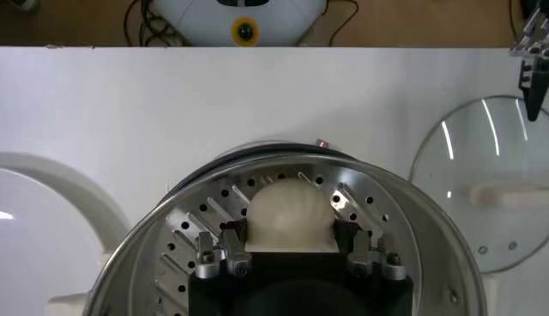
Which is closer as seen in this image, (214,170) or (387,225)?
(214,170)

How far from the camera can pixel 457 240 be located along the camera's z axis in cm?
20.2

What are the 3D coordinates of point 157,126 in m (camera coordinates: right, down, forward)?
(-0.160, -0.043, 0.373)

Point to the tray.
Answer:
(193, 227)

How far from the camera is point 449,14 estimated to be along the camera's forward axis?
1.110m

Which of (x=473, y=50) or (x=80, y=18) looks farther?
(x=80, y=18)

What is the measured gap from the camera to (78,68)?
353 millimetres

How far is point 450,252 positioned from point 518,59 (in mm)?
389

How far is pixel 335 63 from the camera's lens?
1.293 feet

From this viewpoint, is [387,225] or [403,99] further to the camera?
[403,99]

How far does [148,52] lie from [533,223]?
0.644 meters

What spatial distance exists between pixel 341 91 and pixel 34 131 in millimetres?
409

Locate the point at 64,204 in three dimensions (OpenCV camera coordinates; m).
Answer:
(-0.266, 0.057, 0.348)

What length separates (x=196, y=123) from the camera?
37.9 cm

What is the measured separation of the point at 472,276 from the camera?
21.1cm

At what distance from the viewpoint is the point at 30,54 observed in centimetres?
34.4

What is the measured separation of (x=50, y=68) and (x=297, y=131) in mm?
325

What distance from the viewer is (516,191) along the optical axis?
370 millimetres
